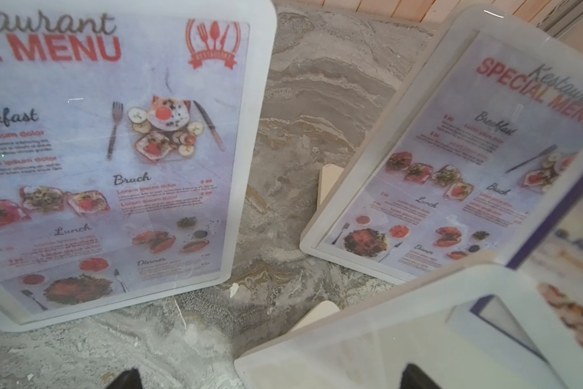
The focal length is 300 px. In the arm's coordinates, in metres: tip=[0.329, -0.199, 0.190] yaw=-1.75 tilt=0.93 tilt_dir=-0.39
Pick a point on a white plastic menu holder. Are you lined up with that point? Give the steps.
White plastic menu holder: at (57, 99)
Where the gripper would land if lowered straight down: (214, 365)
Gap right in the image ≈ -0.080 m
Gap up in the image ≈ 0.086 m
Image right, in the arm's axes = (cos(yaw), sin(yaw)) = (cos(-1.75), sin(-1.75)) = (-0.178, -0.984)
Image up, in the arm's axes = (-sin(yaw), cos(yaw)) = (0.984, -0.178)
Move = gap right × image right + gap up × image up = -0.080 × (-0.178, -0.984) + 0.086 × (0.984, -0.178) = (0.099, 0.063) m
Goal = tip + move = (0.329, -0.199) + (0.099, 0.063) = (0.428, -0.136) m
Distance to move = √(0.099² + 0.063²) = 0.117 m
Lined up (within 0.02 m)? 0.117 ≥ 0.02, so no
